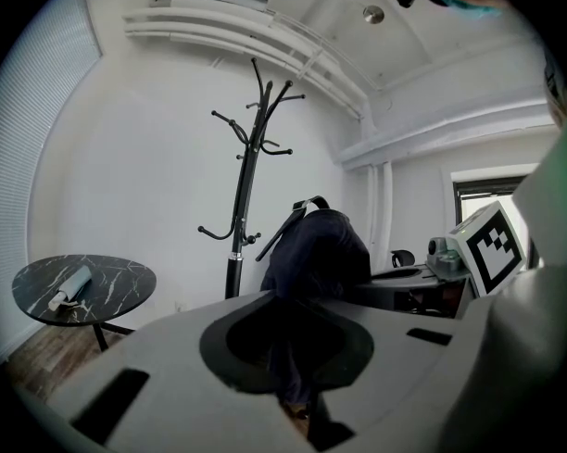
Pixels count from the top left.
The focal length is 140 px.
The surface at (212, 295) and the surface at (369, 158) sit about 203 cm from each other.
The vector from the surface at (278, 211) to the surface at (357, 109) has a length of 178 cm.
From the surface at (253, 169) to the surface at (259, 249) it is 79 cm.
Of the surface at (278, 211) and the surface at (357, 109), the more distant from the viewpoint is the surface at (357, 109).
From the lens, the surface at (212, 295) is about 96 cm away.
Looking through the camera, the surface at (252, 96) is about 106 cm away.
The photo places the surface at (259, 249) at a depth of 114 cm.
